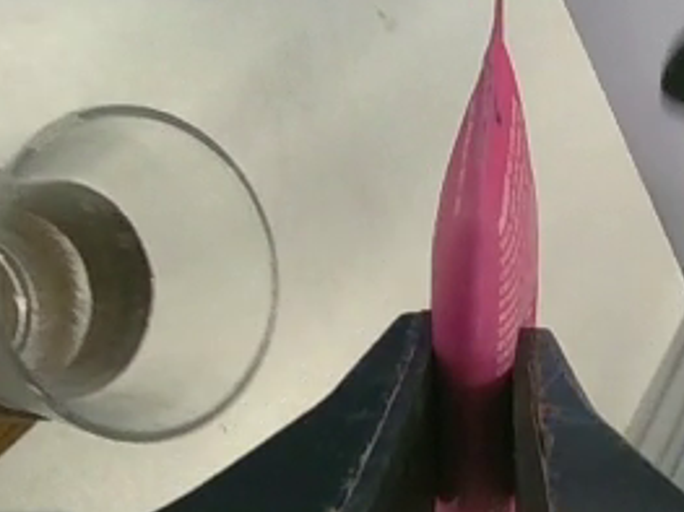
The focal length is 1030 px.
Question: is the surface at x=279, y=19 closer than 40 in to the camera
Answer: Yes

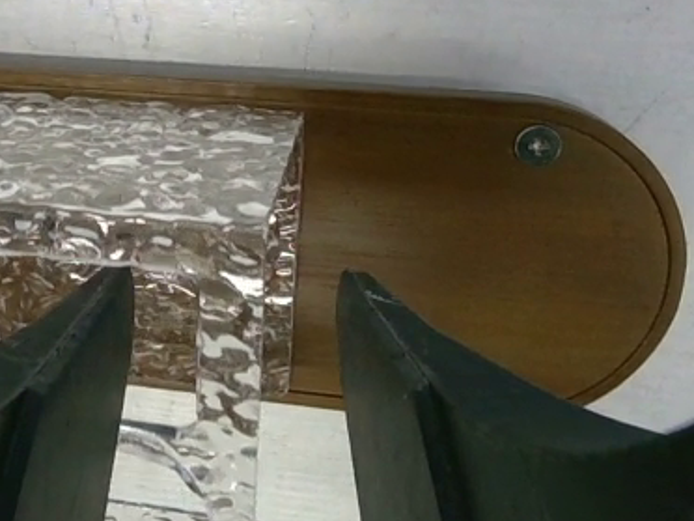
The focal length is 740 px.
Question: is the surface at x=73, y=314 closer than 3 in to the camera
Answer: No

